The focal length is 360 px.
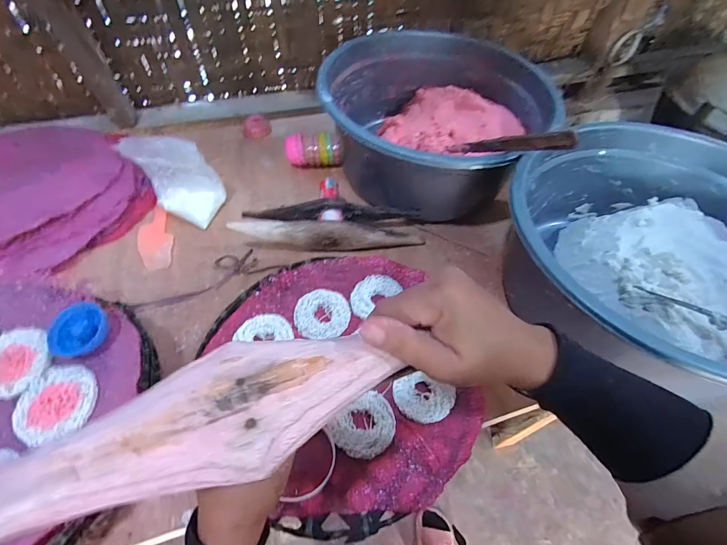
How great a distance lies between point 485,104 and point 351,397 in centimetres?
71.3

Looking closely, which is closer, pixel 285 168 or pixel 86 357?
pixel 86 357

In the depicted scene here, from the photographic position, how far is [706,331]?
0.442 m

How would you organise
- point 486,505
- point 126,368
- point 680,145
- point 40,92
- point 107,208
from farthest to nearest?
point 486,505 → point 40,92 → point 107,208 → point 680,145 → point 126,368

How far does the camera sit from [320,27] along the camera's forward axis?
0.867 m

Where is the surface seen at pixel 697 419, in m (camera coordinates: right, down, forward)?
(0.234, 0.103, 0.250)

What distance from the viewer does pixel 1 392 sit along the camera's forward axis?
14.91 inches

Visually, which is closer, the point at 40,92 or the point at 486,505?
the point at 40,92

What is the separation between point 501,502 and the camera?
47.21 inches

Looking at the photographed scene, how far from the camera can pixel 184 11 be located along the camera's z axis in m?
0.805

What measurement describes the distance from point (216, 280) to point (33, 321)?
217 mm

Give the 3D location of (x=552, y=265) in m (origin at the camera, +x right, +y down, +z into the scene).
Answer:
(0.206, -0.007, 0.388)

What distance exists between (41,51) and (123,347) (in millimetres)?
803

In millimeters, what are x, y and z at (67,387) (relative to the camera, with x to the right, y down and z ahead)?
(-316, 123, 380)

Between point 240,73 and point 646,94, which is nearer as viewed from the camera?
point 240,73

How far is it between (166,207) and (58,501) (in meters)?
0.573

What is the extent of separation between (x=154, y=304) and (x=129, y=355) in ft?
0.445

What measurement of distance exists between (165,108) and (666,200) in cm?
110.5

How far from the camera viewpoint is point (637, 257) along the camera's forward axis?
52.6 centimetres

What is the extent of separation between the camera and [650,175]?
1.916 ft

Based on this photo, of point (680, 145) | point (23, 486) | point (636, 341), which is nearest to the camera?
point (23, 486)

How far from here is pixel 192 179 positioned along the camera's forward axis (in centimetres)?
62.5

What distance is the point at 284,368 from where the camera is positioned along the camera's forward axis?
194 mm
